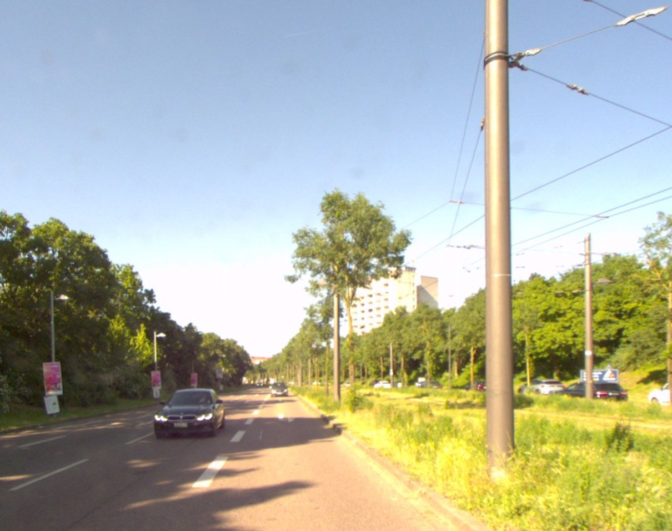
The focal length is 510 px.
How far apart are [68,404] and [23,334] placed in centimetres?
503

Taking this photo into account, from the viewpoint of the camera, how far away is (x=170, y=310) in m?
59.2

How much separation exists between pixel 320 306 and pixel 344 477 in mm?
24582

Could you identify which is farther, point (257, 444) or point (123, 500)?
point (257, 444)

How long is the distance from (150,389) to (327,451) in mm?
39465

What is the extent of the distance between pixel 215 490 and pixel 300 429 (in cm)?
967

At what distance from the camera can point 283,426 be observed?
58.8ft

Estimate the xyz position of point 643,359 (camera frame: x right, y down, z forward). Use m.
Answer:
(25.91, 8.47, 46.91)

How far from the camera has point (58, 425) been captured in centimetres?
2038

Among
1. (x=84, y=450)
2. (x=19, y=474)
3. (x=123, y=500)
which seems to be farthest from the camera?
(x=84, y=450)

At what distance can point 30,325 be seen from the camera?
99.3 feet

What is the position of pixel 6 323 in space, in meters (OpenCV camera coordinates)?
(-17.80, 2.85, 25.15)

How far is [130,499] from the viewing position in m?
6.67

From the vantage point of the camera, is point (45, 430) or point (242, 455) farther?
point (45, 430)

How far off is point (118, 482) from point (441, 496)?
18.0ft

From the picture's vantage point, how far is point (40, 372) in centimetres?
2630

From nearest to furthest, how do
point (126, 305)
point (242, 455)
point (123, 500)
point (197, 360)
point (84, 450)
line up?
1. point (123, 500)
2. point (242, 455)
3. point (84, 450)
4. point (126, 305)
5. point (197, 360)

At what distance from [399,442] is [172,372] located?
203 ft

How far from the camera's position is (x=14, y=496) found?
265 inches

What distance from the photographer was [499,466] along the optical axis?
240 inches

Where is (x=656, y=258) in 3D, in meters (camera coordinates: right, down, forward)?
(11.80, 0.02, 21.61)

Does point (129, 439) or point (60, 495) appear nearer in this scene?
point (60, 495)

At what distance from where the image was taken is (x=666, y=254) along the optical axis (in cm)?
2154
